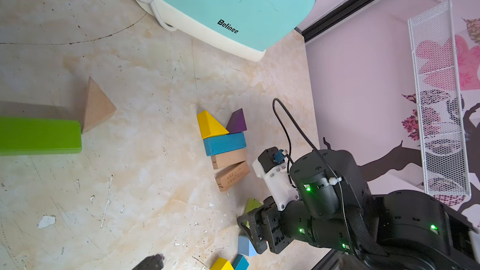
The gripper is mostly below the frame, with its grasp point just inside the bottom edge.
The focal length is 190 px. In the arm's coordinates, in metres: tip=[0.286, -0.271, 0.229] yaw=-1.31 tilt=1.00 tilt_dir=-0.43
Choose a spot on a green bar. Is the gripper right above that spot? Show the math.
Green bar: at (23, 136)
Going straight down, the gripper lands at: (129, 231)
Offset right in the picture ~ -0.103 m
Offset up in the picture ~ 0.086 m
Picture right, in the arm's axes = (cos(yaw), sin(yaw)) = (cos(-1.31), sin(-1.31)) = (0.258, -0.966)
Picture up, in the arm's axes = (-sin(yaw), cos(yaw)) = (0.966, 0.258)
Move = offset right * picture right + offset up * picture up = -0.103 * (0.258, -0.966) + 0.086 * (0.966, 0.258) = (0.057, 0.122) m
Goal = tip + move = (0.286, -0.271) + (0.057, 0.122) = (0.343, -0.149) m
Distance to move = sqrt(0.057**2 + 0.122**2) = 0.135 m
Lined up (within 0.02 m)? 0.135 >= 0.02, so no
